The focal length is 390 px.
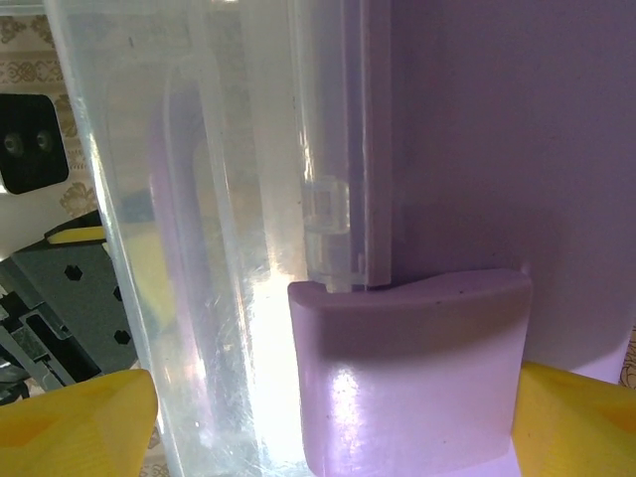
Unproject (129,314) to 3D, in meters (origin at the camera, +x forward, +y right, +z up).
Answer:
(0.126, -0.063, -0.025)

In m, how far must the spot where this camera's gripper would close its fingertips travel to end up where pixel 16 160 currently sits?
0.160

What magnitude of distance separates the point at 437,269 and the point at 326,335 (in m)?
0.028

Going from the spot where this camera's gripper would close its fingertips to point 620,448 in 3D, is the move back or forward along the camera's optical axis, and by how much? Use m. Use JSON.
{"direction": "back", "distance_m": 0.036}

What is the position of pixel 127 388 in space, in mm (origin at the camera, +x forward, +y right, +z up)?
(82, -41, -32)

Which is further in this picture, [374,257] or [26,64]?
[26,64]

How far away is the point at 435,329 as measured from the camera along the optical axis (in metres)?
0.075

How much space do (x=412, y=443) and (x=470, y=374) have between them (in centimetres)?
2.0

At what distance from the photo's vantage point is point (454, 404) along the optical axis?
0.081m

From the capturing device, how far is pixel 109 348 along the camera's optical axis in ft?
0.447

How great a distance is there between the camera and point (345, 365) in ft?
0.257

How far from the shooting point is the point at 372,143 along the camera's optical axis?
0.075m

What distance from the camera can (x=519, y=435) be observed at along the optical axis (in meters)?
0.084

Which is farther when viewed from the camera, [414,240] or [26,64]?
[26,64]

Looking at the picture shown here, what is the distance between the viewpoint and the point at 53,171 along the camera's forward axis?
182mm

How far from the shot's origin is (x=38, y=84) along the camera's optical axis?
613 millimetres

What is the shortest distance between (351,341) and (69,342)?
125 mm

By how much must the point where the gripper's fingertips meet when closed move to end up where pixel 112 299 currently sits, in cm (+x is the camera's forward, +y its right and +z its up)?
(3.7, -7.1, 1.5)

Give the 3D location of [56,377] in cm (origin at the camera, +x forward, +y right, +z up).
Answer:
(15.0, -10.3, -5.4)

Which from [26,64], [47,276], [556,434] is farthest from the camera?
[26,64]

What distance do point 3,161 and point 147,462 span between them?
2.348 feet

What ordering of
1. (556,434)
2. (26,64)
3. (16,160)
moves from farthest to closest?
1. (26,64)
2. (16,160)
3. (556,434)

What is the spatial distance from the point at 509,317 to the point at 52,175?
0.200 meters

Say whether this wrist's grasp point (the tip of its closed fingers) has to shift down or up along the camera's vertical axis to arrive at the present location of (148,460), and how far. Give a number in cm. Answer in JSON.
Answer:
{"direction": "down", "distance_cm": 36.5}

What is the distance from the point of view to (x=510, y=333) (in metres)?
0.079

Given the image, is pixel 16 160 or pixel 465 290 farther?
pixel 16 160

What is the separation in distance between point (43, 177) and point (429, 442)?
7.50 inches
